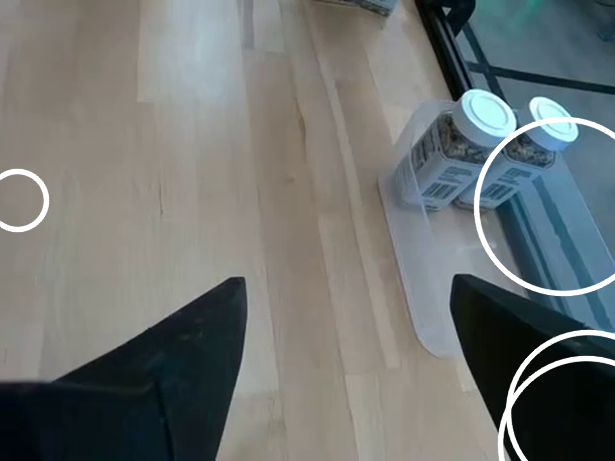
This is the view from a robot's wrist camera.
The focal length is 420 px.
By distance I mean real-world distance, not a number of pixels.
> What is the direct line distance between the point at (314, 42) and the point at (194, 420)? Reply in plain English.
Measured point to point, the point at (314, 42) and the point at (194, 420) are 43.9 cm apart.
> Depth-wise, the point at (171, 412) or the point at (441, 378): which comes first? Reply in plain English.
Comparing how far the point at (171, 412) and the point at (441, 378) are from the camera, the nearer is the point at (171, 412).
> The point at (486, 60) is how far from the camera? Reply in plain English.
Seen from the camera, the point at (486, 60) lies at a depth of 212.9 cm.
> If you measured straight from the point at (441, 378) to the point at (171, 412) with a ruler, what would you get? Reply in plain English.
Going straight from the point at (441, 378) to the point at (171, 412) covers 28.9 cm.
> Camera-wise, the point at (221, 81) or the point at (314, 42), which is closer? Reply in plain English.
Of the point at (221, 81) and the point at (314, 42), the lower depth value goes to the point at (221, 81).
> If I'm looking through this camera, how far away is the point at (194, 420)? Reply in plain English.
From the viewpoint of this photo, the point at (194, 420) is 7.2 cm away.
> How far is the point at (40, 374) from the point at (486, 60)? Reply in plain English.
Straight-line distance, the point at (40, 374) to the point at (486, 60): 237.2 cm.
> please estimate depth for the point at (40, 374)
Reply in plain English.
In this image, the depth of the point at (40, 374) is roughly 23.5 cm.
